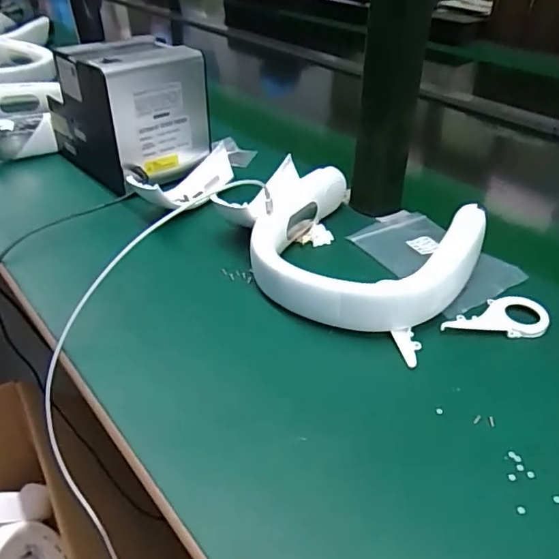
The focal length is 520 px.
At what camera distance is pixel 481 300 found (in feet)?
1.511

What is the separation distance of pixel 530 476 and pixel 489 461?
0.024 metres

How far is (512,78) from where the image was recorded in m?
1.218

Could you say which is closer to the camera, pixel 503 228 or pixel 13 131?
pixel 13 131

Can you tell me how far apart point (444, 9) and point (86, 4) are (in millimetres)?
1270

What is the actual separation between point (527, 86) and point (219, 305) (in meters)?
1.081

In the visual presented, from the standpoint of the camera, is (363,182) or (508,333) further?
(363,182)

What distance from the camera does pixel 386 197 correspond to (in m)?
0.573

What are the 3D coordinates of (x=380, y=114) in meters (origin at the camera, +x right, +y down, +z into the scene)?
(0.100, -0.164, 0.518)

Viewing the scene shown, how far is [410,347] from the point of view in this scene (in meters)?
0.411

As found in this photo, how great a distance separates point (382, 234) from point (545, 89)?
0.907 m

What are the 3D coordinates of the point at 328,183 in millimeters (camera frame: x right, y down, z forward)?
(53, -103, 557)

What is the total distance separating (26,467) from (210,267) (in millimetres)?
668

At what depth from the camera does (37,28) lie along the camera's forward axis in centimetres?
121.0

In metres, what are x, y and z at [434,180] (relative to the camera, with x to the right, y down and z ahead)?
(0.681, -0.432, 2.297)

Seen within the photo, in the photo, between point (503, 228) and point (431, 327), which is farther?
point (503, 228)

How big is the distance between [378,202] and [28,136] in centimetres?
49.2

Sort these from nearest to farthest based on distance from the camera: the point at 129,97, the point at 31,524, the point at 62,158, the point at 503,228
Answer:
the point at 129,97
the point at 62,158
the point at 31,524
the point at 503,228

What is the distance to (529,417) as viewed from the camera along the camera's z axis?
1.175 feet

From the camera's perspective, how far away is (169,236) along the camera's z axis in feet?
1.818

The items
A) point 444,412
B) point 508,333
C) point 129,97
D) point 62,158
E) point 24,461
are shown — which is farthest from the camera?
point 24,461

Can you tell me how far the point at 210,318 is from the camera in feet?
1.518

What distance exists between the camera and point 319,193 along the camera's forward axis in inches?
21.52
